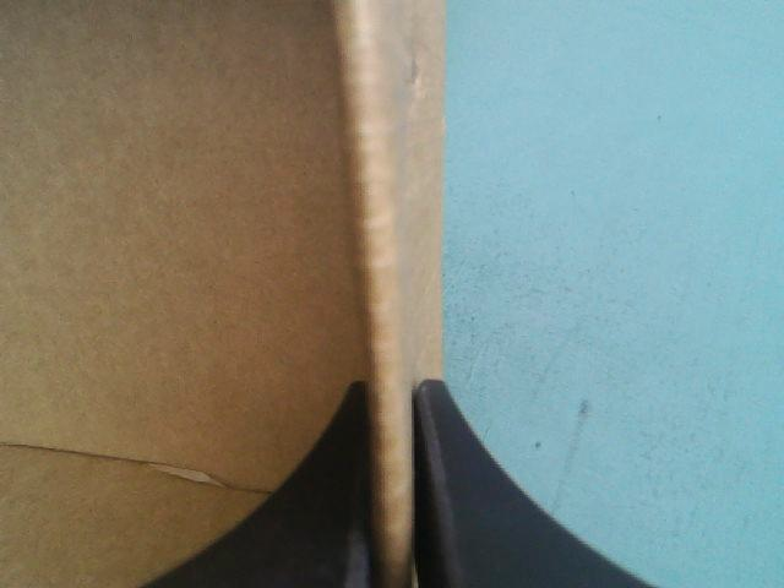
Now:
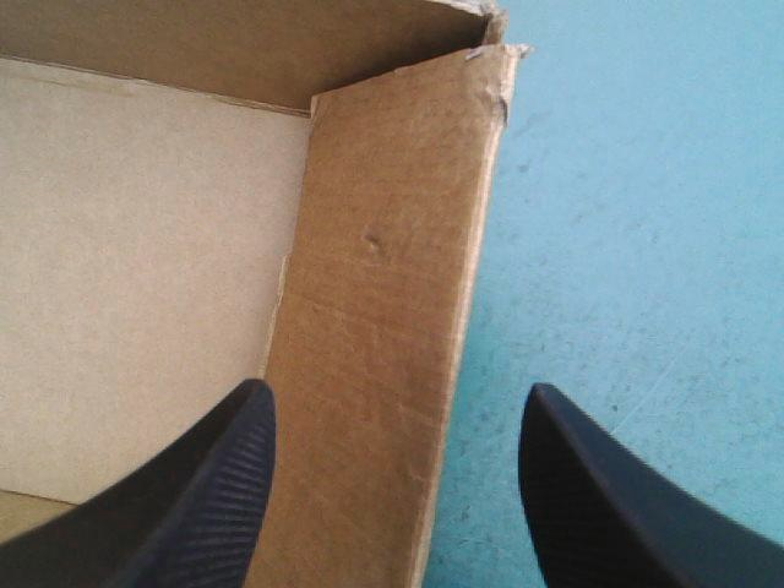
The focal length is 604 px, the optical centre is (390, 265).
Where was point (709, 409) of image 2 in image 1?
[493, 283]
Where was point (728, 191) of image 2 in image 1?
[491, 163]
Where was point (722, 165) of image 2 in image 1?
[486, 150]
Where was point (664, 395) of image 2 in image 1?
[466, 277]
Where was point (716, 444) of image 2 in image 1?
[498, 302]
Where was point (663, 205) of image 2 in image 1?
[455, 173]
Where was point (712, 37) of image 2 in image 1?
[474, 85]
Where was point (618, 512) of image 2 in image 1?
on the gripper
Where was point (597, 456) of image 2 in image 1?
on the gripper
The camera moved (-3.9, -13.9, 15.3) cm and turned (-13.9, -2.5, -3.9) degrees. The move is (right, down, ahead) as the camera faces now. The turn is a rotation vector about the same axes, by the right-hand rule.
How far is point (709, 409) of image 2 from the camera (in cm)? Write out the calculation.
Match in image 1: (493, 283)
Lens distortion: small
With the camera's turn undone = (493, 283) rotated by (13.9, 2.5, 3.9) degrees = (527, 142)
Shift in y = 142 - 409 = -267 px
Pixels from centre = 142 - 265 = -123 px
Depth = (focal length × move down - pixels from centre × move ahead) / shift = (604 × (-13.9) - (-123) × 15.3) / (-267) = (-8395.6 - (-1881.9)) / (-267) = -6513.7 / (-267) = 24.4 cm
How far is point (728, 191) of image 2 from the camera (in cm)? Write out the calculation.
Match in image 1: (491, 163)
Lens distortion: small
With the camera's turn undone = (491, 163) rotated by (13.9, 2.5, 3.9) degrees = (540, 10)
Shift in x = 540 - 728 = -188 px
Pixels from centre = 540 - 390 = 150 px
Depth = (focal length × move right - pixels from centre × move ahead) / shift = (604 × (-3.9) - 150 × 15.3) / (-188) = (-2355.6 - 2295) / (-188) = -4650.6 / (-188) = 24.7 cm
